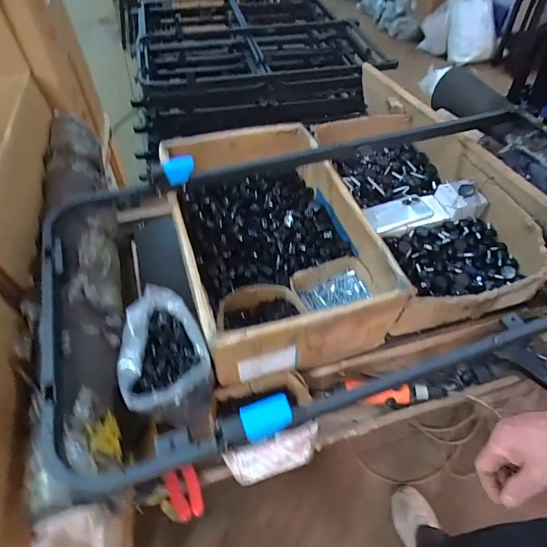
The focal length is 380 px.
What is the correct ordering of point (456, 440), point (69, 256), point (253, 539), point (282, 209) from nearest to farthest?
point (69, 256) → point (282, 209) → point (253, 539) → point (456, 440)

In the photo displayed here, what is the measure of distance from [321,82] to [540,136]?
0.988m

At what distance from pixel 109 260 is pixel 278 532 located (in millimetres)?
917

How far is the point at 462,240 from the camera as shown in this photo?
33.19 inches

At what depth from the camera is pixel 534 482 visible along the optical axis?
0.435 meters

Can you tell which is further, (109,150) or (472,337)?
(109,150)

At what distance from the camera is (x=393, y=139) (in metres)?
0.840

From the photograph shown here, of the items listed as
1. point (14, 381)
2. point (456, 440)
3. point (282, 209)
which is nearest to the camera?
point (14, 381)

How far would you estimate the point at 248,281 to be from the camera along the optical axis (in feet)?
2.557

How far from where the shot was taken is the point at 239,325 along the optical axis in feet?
2.467

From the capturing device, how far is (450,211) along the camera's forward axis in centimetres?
87.3

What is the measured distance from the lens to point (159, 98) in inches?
62.48

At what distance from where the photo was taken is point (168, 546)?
1045mm

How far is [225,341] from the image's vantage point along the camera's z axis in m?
0.557

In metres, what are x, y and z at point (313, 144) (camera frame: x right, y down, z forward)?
(0.097, -0.309, 0.921)

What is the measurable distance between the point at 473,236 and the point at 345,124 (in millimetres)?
422

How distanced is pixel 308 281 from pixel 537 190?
0.499 m

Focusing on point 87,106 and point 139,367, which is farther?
point 87,106

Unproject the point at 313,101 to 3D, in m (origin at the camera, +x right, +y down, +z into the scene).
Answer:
(0.185, -0.792, 1.758)

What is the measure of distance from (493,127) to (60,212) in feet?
3.027

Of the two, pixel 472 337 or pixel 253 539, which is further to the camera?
pixel 253 539

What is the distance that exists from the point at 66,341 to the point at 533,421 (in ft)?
1.966

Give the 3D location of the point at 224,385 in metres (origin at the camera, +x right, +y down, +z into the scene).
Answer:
(-0.085, 0.196, 0.669)
